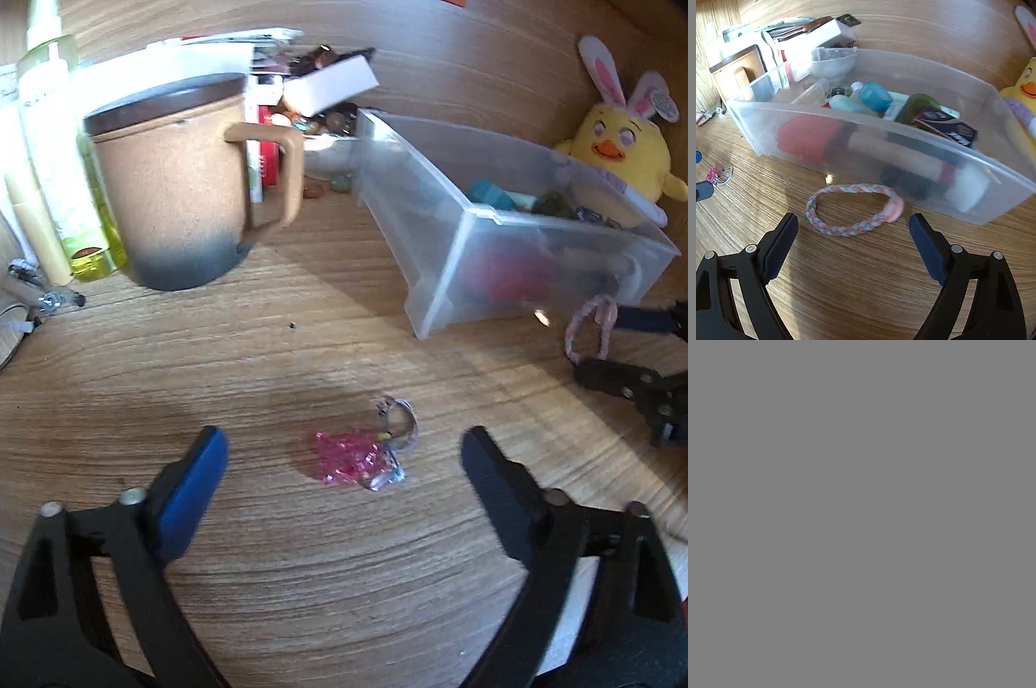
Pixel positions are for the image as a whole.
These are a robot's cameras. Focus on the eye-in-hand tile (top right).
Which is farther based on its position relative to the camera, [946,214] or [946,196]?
[946,214]

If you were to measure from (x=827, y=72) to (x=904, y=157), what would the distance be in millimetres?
211

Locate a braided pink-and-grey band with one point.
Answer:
[853,209]

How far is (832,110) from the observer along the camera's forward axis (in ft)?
0.262

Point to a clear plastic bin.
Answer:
(908, 167)

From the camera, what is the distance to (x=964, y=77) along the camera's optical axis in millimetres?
150

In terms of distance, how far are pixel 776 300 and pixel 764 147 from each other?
0.481 ft

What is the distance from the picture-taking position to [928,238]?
0.080 meters

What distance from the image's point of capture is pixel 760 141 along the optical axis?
13.7cm

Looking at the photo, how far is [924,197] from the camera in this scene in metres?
0.115

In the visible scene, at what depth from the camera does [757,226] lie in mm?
111

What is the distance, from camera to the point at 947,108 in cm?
18.7

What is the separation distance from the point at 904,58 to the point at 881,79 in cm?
4.8

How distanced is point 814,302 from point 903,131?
123mm

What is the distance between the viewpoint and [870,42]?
0.795ft

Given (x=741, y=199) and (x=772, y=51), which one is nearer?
(x=741, y=199)

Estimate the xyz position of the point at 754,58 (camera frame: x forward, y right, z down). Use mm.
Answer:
(158, -166, -175)

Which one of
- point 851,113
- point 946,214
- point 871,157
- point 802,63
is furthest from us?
point 802,63

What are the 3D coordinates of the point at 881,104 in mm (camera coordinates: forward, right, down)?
(172, 19, -74)
